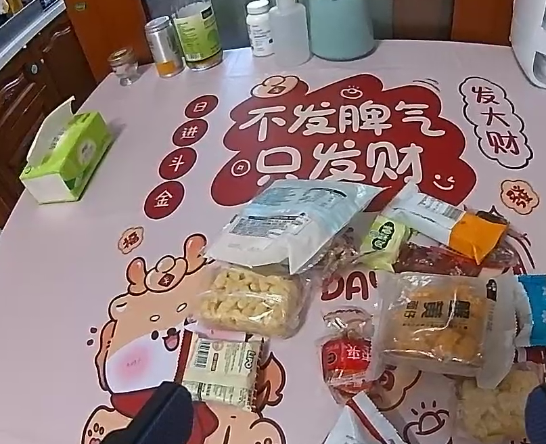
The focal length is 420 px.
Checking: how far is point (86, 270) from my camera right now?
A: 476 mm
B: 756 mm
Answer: A
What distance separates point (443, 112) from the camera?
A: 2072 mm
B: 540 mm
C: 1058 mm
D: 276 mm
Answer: B
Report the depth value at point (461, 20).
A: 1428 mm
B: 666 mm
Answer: B
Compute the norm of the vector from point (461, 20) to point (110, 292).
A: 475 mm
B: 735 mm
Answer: B
